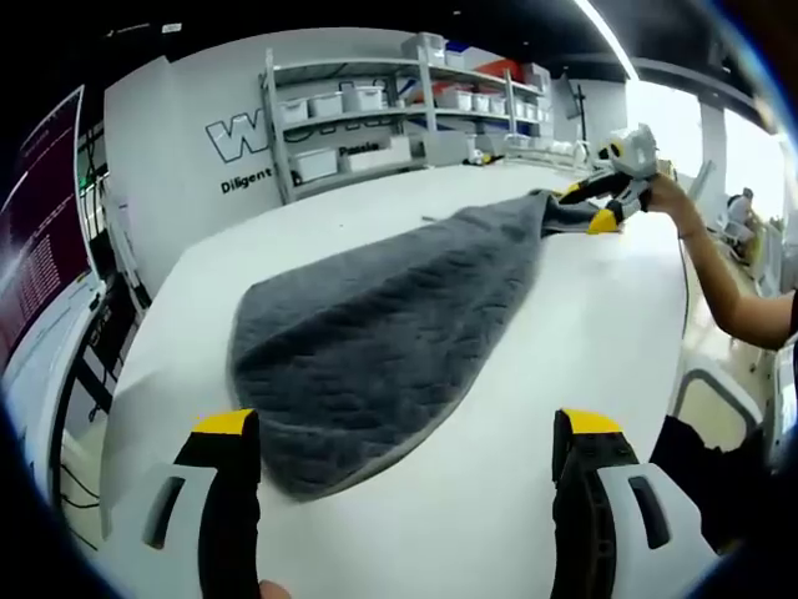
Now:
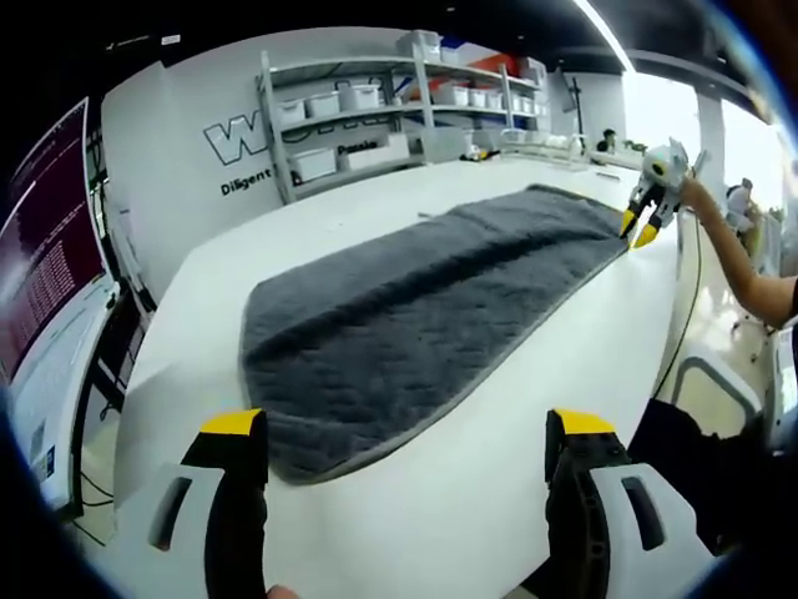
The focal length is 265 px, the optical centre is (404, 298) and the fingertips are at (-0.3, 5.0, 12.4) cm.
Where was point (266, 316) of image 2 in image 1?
[257, 322]
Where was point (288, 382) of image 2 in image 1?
[282, 390]
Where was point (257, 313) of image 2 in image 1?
[249, 318]
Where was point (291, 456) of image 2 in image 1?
[293, 467]
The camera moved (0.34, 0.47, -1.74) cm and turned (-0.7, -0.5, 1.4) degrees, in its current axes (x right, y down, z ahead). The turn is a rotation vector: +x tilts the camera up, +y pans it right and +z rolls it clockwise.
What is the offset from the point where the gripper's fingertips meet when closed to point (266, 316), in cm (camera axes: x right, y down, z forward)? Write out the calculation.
Match in image 1: (257, 322)
Lens distortion: too large to triangulate
Depth ≈ 28.5 cm
Right of the camera ≈ -16.6 cm
Down from the camera ≈ 2.1 cm
Offset = (right, down, depth) − fingertips = (-16.6, 2.1, 28.5) − (-0.3, 5.0, 12.4) = (-16.3, -2.9, 16.1) cm
Between the fingers? no
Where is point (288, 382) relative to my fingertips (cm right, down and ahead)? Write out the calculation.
Match in image 1: (282, 390)
Lens distortion: too large to triangulate
Depth ≈ 19.6 cm
Right of the camera ≈ -9.6 cm
Down from the camera ≈ 6.9 cm
Offset = (right, down, depth) − fingertips = (-9.6, 6.9, 19.6) − (-0.3, 5.0, 12.4) = (-9.3, 1.9, 7.2) cm
Between the fingers? no
